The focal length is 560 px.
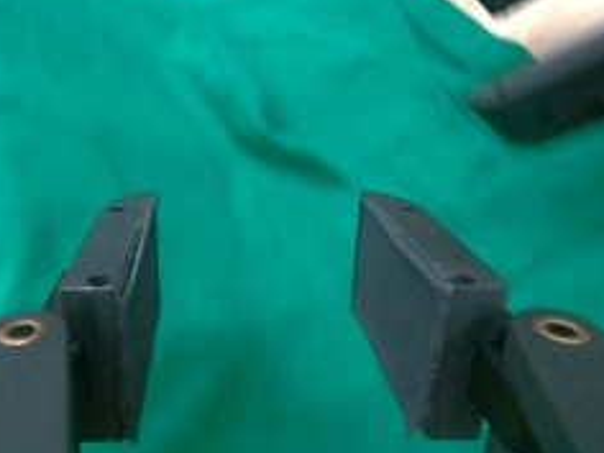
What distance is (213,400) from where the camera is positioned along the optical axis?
0.150m

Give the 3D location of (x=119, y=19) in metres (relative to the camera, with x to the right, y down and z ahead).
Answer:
(-0.077, -0.088, 0.223)

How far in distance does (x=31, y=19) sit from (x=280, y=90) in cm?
11.6

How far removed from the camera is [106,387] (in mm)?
74

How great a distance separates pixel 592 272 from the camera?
17.3 centimetres

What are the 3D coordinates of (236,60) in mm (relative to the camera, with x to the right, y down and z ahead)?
(-26, -65, 214)

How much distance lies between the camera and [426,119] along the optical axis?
20.3 cm

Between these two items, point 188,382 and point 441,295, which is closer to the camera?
point 441,295

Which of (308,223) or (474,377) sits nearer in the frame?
(474,377)

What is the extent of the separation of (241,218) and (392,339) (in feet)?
0.312

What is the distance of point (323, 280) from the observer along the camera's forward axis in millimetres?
169

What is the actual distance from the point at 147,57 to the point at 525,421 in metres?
0.191

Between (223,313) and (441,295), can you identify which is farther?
(223,313)

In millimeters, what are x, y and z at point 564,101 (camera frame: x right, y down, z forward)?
(62, -31, 143)

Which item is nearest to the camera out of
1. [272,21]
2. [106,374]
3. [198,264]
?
[106,374]

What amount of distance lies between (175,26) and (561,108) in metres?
0.148

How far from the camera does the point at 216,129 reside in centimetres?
19.6

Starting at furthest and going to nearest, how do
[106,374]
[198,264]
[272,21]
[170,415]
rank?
1. [272,21]
2. [198,264]
3. [170,415]
4. [106,374]

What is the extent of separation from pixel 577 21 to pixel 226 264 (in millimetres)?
172

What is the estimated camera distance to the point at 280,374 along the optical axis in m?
0.155

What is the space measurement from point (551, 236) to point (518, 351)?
4.75 inches

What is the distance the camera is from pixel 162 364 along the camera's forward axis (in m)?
0.153

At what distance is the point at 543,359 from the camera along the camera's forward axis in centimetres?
6.7
